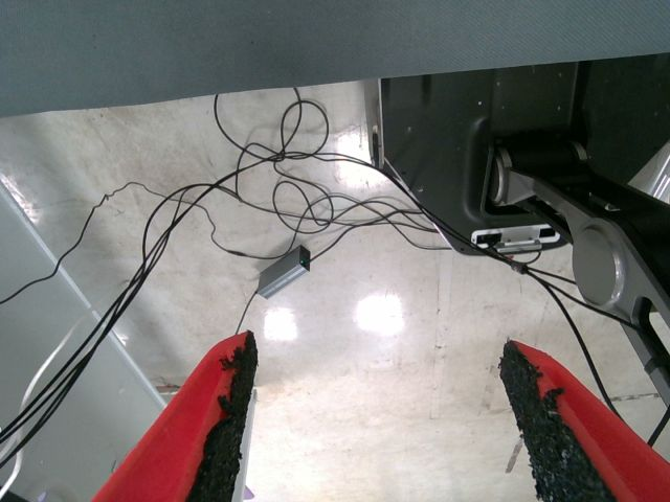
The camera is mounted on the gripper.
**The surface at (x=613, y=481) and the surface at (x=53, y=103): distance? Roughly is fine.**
About 23 centimetres.

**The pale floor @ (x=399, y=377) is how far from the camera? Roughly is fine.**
About 196 centimetres.

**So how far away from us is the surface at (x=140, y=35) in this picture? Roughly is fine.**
About 17 centimetres.

